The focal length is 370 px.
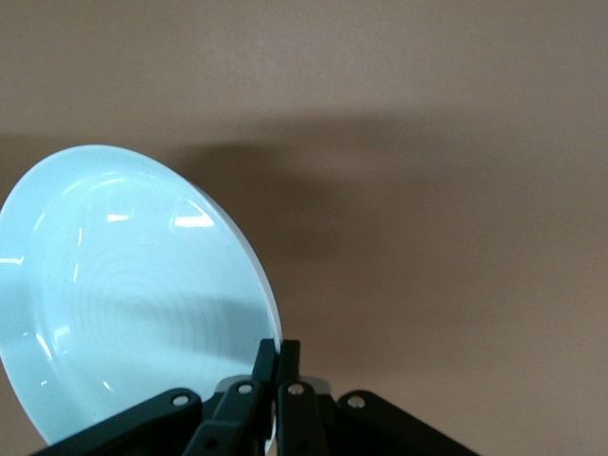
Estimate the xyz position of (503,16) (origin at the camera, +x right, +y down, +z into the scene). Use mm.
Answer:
(156, -169, 288)

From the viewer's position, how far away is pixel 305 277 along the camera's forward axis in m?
0.371

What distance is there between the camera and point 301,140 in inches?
12.76

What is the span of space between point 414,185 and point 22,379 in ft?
1.036

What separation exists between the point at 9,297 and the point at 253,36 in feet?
0.812

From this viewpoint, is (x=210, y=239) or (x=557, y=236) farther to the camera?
(x=557, y=236)

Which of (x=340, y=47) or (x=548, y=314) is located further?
(x=548, y=314)

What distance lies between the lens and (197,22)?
293 mm

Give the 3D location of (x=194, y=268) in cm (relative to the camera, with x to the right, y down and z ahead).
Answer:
(-5.5, 1.9, 18.1)

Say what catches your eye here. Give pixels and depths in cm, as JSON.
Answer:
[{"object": "plate", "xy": [123, 294], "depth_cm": 19.8}]

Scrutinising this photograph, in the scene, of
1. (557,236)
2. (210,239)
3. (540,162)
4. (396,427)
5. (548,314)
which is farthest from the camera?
(548,314)

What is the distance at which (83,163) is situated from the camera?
174mm

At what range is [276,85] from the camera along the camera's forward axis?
30.8 centimetres

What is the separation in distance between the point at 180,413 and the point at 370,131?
27.2cm

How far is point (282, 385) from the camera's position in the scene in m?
0.120

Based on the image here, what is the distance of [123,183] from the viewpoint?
0.181 meters

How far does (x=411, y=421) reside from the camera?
0.101 metres

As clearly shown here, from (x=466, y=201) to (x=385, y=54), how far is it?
0.495 feet
